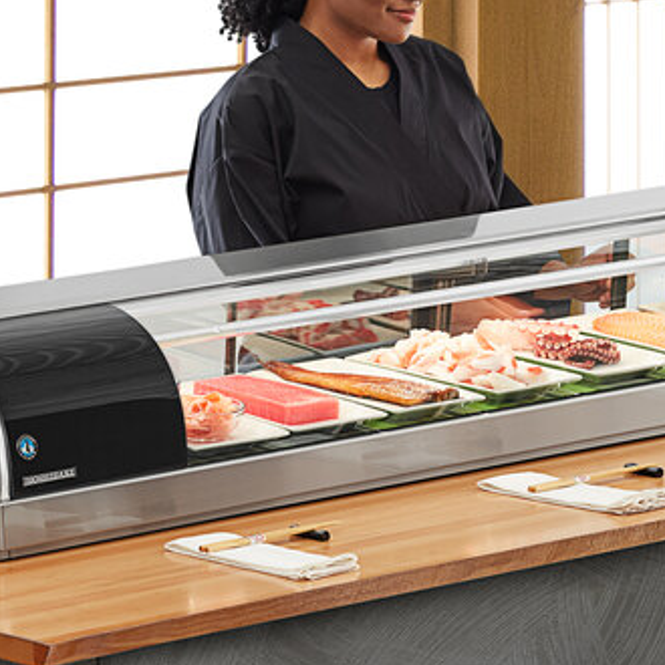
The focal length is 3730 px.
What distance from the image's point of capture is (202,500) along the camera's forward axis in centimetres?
473

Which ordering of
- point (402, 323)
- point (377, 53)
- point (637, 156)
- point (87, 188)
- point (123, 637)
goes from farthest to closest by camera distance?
point (637, 156), point (87, 188), point (377, 53), point (402, 323), point (123, 637)

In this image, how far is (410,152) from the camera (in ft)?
21.7

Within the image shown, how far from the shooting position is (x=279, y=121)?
639 cm

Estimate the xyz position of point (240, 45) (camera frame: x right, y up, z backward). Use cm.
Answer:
(-22, 70, -912)

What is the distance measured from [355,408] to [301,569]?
0.72m

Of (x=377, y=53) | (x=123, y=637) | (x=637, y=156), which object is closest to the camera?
(x=123, y=637)

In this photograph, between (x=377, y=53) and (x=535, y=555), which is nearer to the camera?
(x=535, y=555)

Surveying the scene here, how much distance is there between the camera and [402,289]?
17.4 feet

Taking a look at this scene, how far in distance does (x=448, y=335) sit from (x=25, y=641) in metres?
1.56

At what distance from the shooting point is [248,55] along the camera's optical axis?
30.3ft

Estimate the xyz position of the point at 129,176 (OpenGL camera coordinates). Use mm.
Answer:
(-483, 372, -8889)

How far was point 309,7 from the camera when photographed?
6.61 m

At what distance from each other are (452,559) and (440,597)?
19cm

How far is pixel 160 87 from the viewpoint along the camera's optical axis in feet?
29.3

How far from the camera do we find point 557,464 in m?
5.22

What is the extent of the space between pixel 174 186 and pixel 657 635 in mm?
4159

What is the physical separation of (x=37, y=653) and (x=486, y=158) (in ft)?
10.6

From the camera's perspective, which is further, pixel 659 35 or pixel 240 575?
pixel 659 35

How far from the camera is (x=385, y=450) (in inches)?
196

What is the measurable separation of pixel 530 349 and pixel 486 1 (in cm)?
419

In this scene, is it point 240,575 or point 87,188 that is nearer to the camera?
point 240,575

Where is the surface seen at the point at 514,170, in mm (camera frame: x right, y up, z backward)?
(478, 425, -9782)
